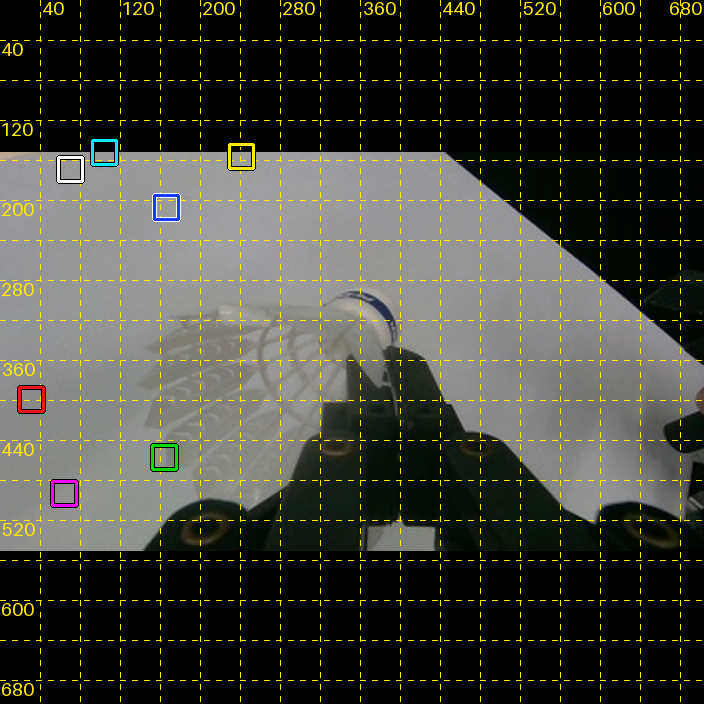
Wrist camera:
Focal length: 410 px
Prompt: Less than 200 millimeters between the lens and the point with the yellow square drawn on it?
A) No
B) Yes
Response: A

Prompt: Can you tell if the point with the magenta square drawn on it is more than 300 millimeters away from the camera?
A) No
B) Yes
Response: A

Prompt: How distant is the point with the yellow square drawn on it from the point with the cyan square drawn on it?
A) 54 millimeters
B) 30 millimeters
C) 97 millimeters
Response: C

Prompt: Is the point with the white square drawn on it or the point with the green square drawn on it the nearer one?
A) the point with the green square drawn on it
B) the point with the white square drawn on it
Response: A

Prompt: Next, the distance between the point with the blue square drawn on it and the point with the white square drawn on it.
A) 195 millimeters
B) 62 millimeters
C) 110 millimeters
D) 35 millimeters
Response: B

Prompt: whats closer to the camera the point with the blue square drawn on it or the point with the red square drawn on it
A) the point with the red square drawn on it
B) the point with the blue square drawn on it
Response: A

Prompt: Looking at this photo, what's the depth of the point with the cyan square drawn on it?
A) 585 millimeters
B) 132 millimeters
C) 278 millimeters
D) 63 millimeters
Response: C

